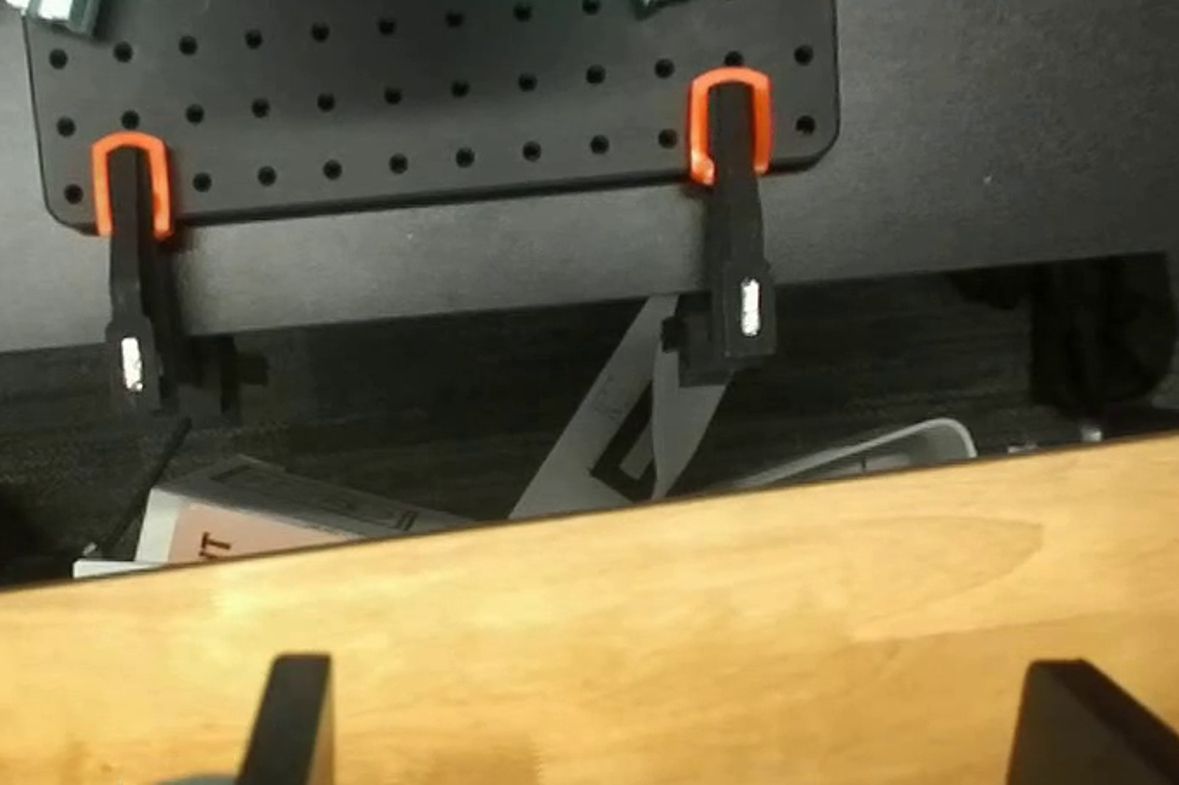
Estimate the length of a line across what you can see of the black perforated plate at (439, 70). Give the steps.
Actual size ≈ 31.4 cm
Edge pixels: (34, 82), (832, 33)
Size in pixels = sqrt((832 - 34)^2 + (82 - 33)^2) = 800 px
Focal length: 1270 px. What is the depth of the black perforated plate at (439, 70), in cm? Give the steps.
Depth = focal length * actual size / size in pixels = 1270 * 31.4 / 800 = 49.8 cm
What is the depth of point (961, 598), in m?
0.54
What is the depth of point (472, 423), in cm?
134.1
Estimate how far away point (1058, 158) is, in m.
0.51
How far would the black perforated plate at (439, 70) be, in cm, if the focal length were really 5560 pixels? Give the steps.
Depth = focal length * actual size / size in pixels = 5560 * 31.4 / 800 = 218.2 cm
